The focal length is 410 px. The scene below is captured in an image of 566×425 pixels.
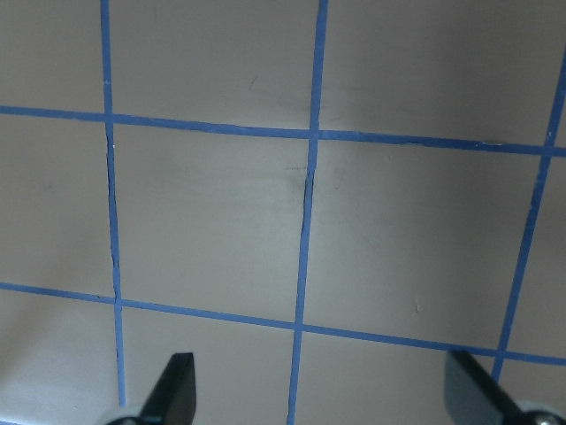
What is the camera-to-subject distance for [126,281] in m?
0.528

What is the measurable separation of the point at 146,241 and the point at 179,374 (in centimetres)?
40.6

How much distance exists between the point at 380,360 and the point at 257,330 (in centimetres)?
15.7

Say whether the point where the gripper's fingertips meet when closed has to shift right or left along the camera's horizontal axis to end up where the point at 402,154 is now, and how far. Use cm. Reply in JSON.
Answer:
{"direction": "right", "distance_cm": 11.2}

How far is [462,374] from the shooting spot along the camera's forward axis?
131 millimetres

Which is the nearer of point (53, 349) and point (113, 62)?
point (113, 62)

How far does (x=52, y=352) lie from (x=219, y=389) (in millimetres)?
245

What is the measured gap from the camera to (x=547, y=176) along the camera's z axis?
0.422 metres

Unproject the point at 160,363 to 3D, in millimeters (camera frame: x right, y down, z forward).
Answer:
(-171, 205, 553)

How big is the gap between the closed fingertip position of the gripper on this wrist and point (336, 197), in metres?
0.312

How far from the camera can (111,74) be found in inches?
18.23

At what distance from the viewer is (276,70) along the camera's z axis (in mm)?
436

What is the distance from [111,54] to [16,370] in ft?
1.554

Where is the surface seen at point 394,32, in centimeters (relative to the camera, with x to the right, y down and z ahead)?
(10.8, -18.0, 40.9)

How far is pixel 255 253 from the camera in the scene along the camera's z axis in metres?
0.492

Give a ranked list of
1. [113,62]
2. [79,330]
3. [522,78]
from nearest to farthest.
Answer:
[522,78], [113,62], [79,330]

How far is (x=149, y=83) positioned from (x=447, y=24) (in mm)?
320

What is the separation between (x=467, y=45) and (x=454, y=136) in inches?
3.50

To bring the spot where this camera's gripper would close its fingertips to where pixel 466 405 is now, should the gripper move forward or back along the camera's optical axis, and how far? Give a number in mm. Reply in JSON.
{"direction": "back", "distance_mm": 33}

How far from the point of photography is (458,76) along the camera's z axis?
0.411 metres

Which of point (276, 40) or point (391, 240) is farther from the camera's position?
point (391, 240)

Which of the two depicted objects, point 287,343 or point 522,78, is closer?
point 522,78

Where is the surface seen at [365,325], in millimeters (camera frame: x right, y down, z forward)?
(95, 137, 495)

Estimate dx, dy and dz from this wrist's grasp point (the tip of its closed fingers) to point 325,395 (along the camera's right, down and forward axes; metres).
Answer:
(0.037, 0.178, 0.367)

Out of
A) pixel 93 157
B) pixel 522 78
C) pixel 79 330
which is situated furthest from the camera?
pixel 79 330

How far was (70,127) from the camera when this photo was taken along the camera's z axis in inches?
19.17

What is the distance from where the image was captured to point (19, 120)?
1.621 ft
